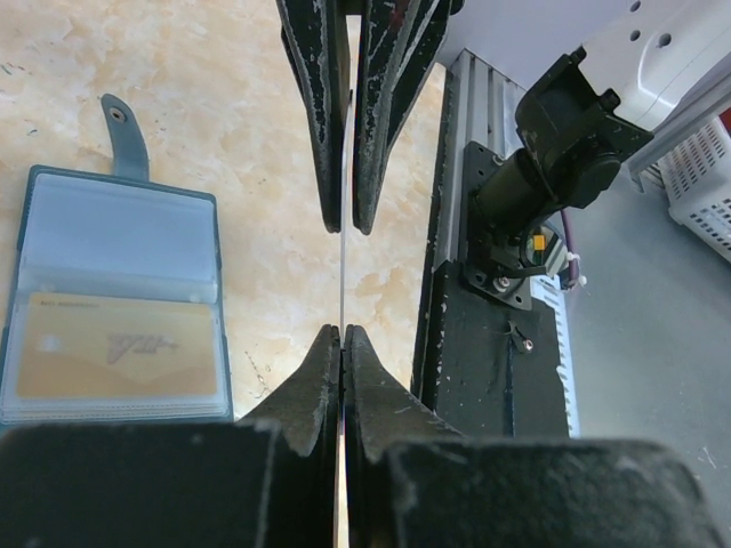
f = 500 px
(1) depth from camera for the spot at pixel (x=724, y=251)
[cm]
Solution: 70.5 centimetres
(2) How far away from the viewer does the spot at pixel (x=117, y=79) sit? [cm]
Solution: 33.2 centimetres
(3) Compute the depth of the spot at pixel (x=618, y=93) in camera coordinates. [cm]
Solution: 33.3 centimetres
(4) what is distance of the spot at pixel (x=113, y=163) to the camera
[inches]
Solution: 11.6 inches
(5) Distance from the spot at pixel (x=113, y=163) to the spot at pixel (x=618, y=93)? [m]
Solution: 0.329 metres
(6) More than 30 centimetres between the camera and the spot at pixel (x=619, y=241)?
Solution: yes
